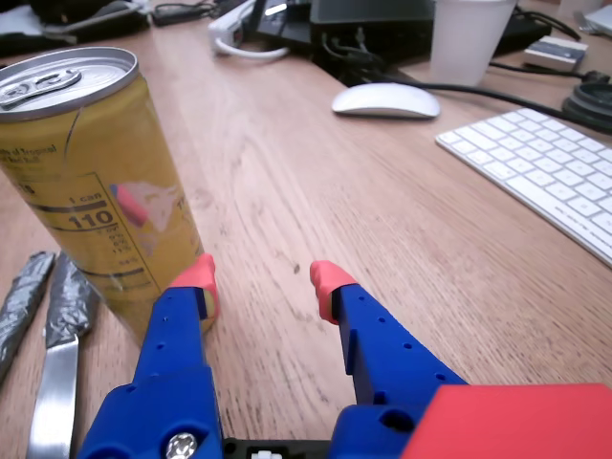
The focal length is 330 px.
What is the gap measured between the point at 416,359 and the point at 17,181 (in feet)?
0.484

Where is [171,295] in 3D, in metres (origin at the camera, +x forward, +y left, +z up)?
(0.116, 0.038, -0.015)

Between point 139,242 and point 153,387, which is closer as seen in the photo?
point 153,387

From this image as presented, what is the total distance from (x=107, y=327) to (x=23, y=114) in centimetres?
15.6

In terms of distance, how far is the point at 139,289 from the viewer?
166mm

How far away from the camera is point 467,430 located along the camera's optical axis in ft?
0.178

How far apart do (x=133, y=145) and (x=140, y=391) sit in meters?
0.093

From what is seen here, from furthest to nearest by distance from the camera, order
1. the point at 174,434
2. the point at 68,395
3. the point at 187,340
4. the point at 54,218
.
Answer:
the point at 68,395 → the point at 54,218 → the point at 187,340 → the point at 174,434

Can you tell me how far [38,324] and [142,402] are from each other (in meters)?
0.213

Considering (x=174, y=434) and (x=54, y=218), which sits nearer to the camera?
(x=174, y=434)

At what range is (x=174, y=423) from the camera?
6.6 centimetres

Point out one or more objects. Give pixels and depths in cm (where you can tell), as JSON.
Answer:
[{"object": "white mouse", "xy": [385, 98]}, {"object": "wooden table", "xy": [402, 248]}, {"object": "paper cup", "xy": [468, 38]}, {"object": "yellow can", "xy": [90, 181], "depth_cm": 12.5}, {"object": "white keyboard", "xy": [544, 177]}]

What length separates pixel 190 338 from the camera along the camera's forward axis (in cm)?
9.3

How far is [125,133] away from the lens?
0.124 m

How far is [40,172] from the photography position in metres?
0.119

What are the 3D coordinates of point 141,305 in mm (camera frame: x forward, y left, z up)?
(173, 72, -28)

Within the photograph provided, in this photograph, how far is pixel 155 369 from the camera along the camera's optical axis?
0.270ft

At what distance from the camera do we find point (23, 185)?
124 millimetres
